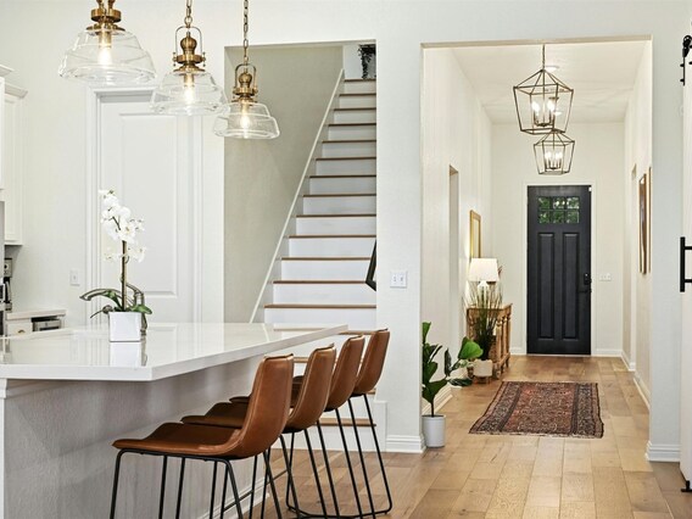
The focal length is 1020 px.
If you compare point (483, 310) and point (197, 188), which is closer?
point (197, 188)

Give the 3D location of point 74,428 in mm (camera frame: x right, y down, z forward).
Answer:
(-880, 548, 3310)

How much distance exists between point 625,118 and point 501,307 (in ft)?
11.2

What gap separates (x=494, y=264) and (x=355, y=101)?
229 cm

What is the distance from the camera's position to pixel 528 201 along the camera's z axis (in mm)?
13832

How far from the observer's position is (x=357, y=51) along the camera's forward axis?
34.4 ft

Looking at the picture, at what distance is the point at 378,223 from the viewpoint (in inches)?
248

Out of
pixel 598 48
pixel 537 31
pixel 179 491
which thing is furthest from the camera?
pixel 598 48

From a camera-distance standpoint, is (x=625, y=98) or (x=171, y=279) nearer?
(x=171, y=279)

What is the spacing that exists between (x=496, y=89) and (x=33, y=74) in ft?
19.8

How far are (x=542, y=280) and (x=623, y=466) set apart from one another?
26.2ft

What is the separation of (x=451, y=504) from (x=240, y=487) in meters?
1.02

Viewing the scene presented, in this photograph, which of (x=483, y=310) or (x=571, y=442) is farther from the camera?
(x=483, y=310)

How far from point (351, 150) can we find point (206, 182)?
3481 mm

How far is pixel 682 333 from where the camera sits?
5.63 meters

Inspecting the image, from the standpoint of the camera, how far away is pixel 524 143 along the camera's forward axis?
1379 centimetres

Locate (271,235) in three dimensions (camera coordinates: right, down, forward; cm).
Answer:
(-58, -18, 791)

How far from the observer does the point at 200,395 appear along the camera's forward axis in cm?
436

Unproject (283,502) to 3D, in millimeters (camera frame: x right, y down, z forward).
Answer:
(-306, 1184, 4967)

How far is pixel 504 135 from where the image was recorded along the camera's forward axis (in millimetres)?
13909

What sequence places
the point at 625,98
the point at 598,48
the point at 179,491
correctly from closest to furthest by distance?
1. the point at 179,491
2. the point at 598,48
3. the point at 625,98

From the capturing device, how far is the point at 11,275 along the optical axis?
6.72 m

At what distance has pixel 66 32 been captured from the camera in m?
6.61
